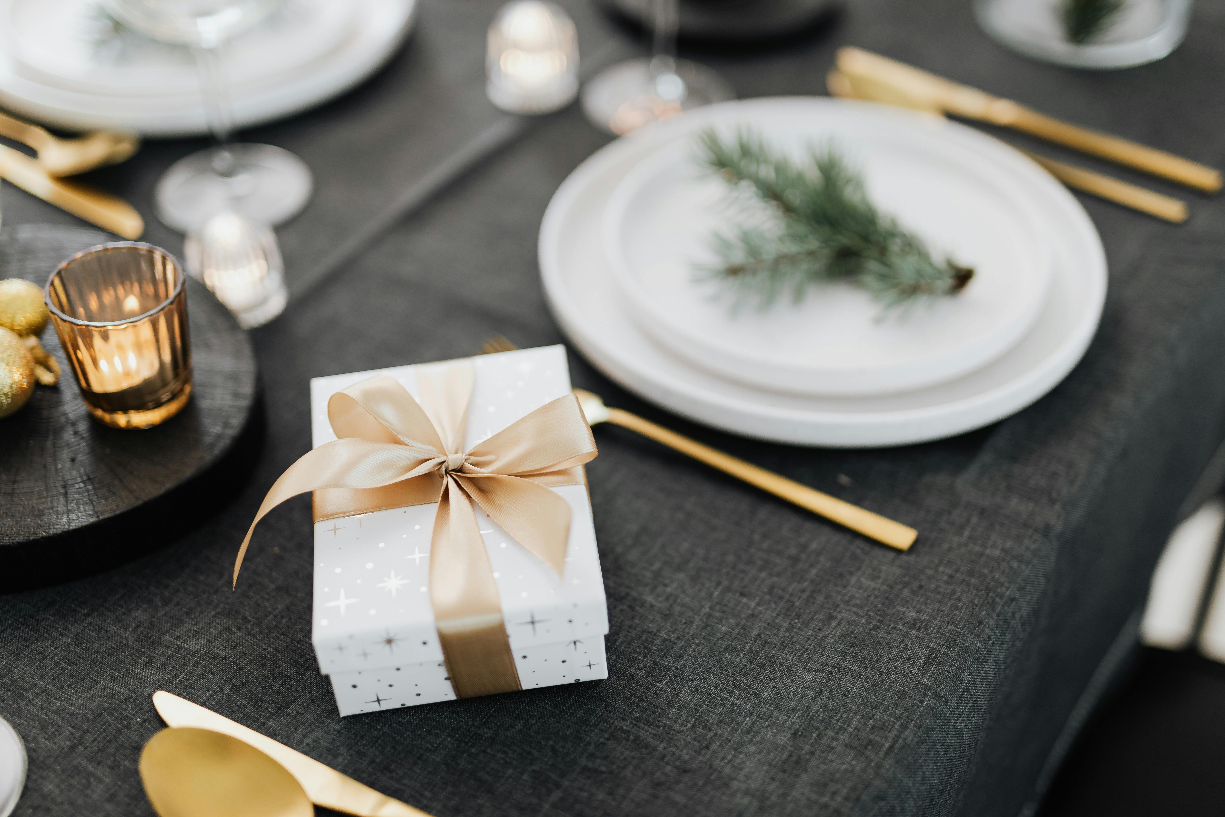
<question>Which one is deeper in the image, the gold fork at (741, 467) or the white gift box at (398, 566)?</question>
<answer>the gold fork</answer>
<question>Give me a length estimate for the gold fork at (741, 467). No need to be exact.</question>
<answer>20 cm</answer>
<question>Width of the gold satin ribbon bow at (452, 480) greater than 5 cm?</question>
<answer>yep</answer>
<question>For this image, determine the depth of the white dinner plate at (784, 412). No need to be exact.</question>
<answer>60 cm</answer>
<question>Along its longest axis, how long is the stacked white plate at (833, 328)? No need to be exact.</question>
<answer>26 cm</answer>
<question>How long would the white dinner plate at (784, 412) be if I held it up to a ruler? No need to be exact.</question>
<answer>25 cm</answer>
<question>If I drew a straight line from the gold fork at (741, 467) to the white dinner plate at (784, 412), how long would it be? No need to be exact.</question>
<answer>3 cm</answer>
